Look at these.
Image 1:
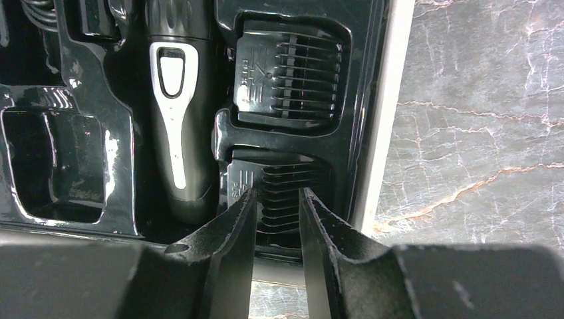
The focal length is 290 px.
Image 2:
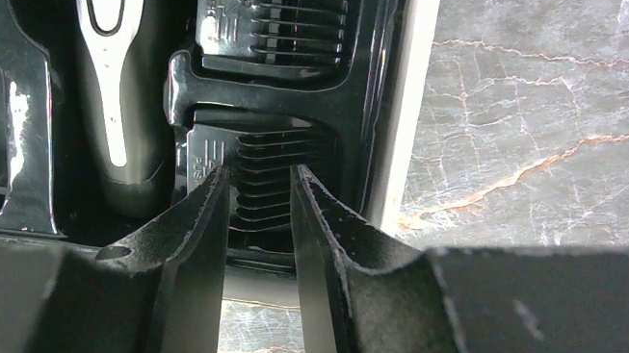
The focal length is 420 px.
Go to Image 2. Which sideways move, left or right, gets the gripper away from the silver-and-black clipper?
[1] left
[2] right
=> 2
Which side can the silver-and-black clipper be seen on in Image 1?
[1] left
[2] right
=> 1
